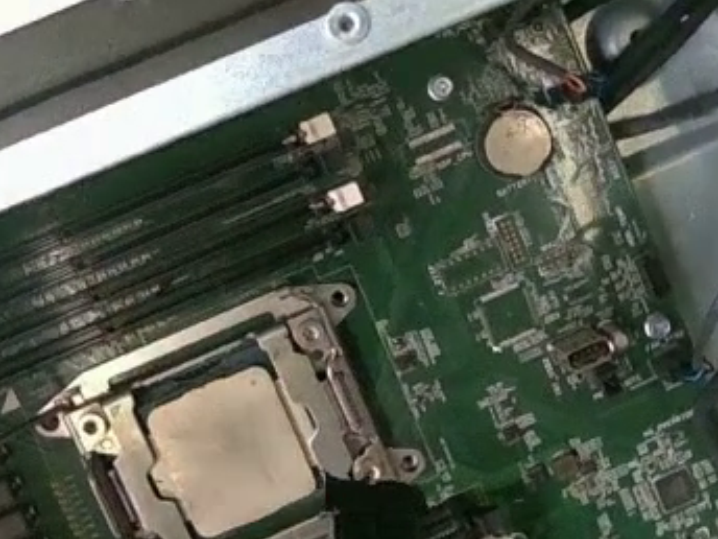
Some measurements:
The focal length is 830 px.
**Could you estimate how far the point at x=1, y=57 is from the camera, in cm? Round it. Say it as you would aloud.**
Nine centimetres.

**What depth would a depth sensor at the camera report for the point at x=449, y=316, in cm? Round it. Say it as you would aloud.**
Twenty-six centimetres.

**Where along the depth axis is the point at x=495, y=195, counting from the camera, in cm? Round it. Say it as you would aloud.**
Twenty-six centimetres.

